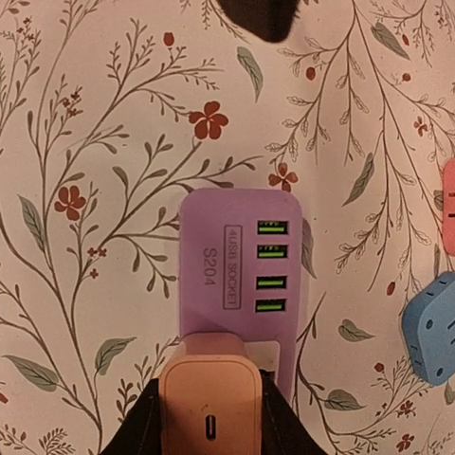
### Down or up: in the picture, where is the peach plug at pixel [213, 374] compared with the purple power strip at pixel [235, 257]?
Down.

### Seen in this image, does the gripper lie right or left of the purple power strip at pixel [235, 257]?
Left.

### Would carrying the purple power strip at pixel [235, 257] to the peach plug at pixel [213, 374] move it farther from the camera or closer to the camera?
Closer.

